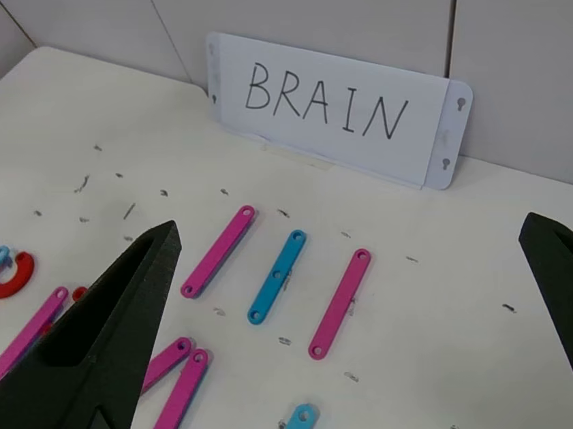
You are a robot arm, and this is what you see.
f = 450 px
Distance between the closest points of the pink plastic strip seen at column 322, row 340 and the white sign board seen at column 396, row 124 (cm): 9.8 centimeters
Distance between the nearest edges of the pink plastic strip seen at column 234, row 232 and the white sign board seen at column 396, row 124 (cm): 9.9 centimeters
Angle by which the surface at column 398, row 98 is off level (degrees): 61°
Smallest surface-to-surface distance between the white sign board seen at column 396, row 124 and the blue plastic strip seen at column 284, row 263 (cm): 10.4 centimeters
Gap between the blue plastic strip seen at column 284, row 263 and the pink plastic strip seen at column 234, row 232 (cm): 5.3 centimeters
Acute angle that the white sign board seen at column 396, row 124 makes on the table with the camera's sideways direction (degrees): 31°
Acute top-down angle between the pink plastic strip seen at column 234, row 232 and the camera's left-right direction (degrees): 57°
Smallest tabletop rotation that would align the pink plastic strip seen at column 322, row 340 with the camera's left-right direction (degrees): 61°
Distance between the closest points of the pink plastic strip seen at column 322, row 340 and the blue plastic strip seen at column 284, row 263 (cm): 5.7 centimeters
